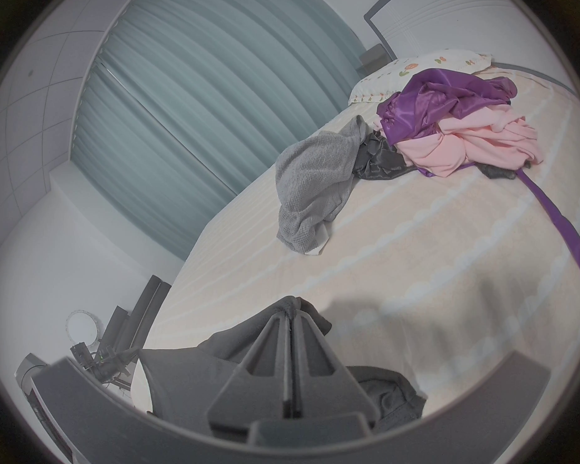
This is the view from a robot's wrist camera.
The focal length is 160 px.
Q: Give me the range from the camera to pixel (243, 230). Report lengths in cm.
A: 55.8
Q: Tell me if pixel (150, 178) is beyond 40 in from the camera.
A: Yep
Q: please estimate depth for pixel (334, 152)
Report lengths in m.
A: 0.266
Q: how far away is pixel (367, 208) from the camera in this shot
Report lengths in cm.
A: 23.8
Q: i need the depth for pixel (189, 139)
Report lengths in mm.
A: 1193
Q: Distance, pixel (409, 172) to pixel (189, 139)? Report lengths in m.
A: 1.651
